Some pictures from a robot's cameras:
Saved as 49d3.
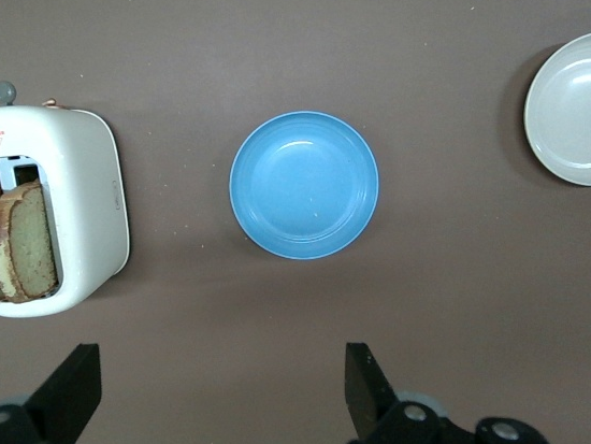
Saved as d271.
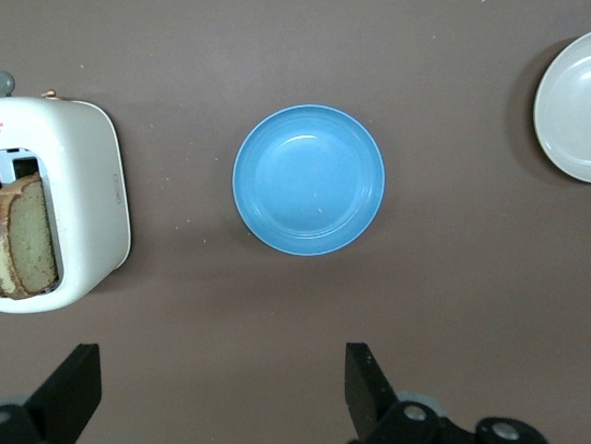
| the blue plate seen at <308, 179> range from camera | 0.560 metres |
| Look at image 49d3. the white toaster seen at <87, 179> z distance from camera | 0.461 metres |
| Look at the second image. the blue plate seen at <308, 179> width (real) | 0.200 metres |
